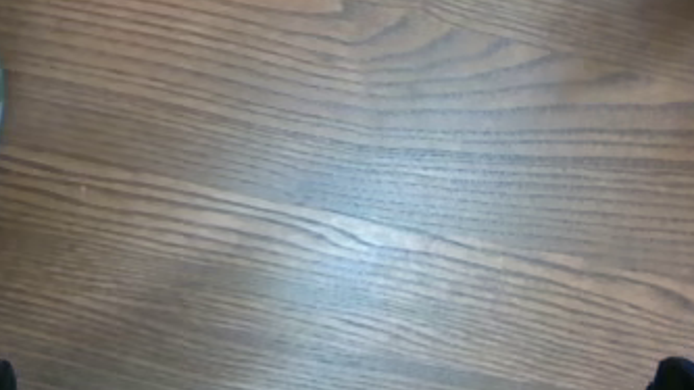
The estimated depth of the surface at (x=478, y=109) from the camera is 0.396 metres.
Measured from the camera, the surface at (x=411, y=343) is 0.380 metres away.
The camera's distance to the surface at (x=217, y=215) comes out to 0.365 metres.
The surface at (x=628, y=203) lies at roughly 0.409 metres from the camera.
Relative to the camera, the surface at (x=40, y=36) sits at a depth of 0.354 metres.
